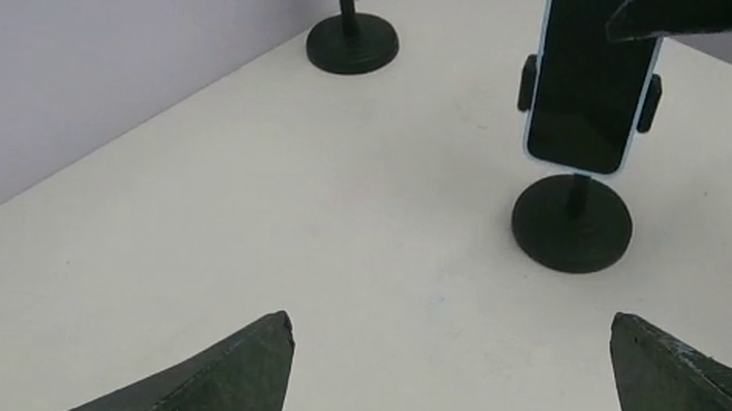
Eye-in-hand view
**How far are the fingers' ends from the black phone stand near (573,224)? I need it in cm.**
42.1 cm

